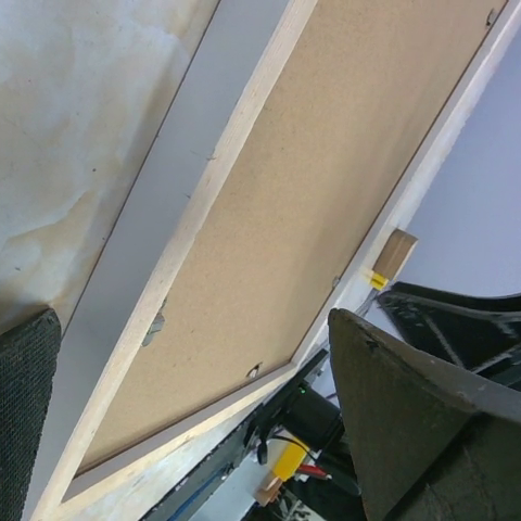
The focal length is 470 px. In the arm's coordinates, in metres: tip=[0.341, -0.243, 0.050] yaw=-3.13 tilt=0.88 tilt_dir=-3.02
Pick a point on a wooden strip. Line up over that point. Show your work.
Wooden strip: at (257, 26)
Spot straight below the gripper: (159, 298)
Error right in the picture ≈ 0.045 m
Error up in the picture ≈ 0.073 m
Picture right, in the arm's axes = (cos(yaw), sin(yaw)) = (cos(-3.13), sin(-3.13)) = (-1.000, -0.012)
Picture up, in the arm's axes = (-sin(yaw), cos(yaw)) = (0.012, -1.000)
Move = error right × picture right + error up × picture up = 0.045 × (-1.000, -0.012) + 0.073 × (0.012, -1.000) = (-0.044, -0.074) m
New position = tip + move = (0.341, -0.243) + (-0.044, -0.074) = (0.297, -0.317) m
Length of the move = √((-0.044)² + (-0.074)²) = 0.086 m
Lined up to begin with (within 0.02 m)? 0.086 ≥ 0.02, so no
